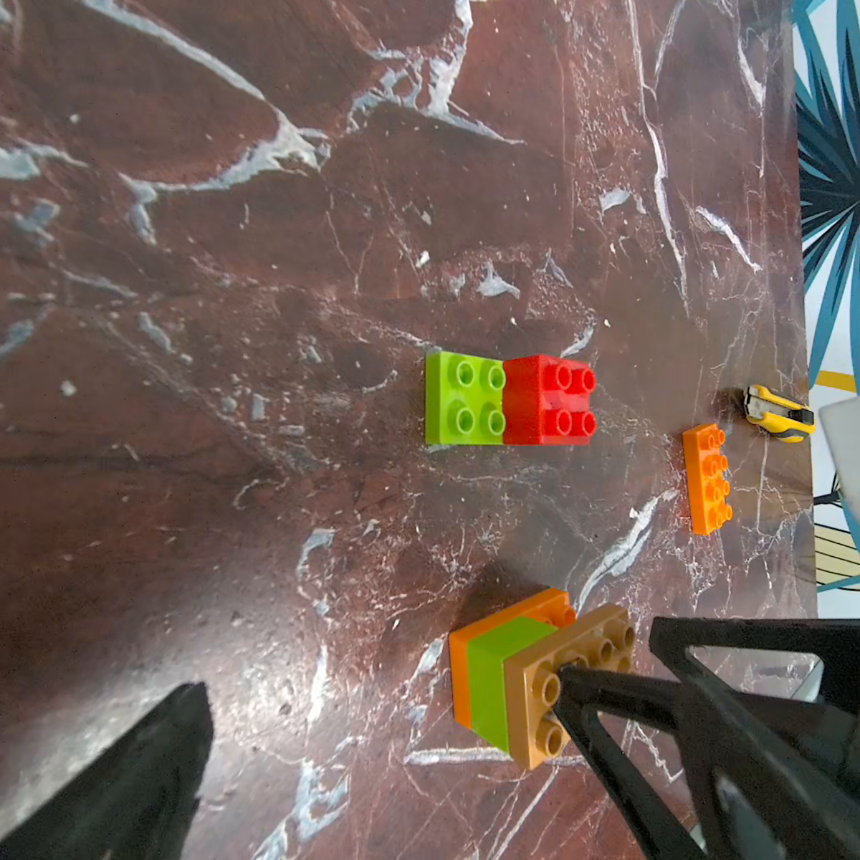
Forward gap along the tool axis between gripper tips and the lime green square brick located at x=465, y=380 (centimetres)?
10.5

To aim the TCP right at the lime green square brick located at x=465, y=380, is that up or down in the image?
up

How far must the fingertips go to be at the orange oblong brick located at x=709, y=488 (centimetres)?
28.0

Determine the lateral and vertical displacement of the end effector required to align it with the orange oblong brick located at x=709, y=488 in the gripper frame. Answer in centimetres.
right: 17.5 / down: 8.6

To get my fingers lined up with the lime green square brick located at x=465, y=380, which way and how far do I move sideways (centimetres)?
right: 0.9

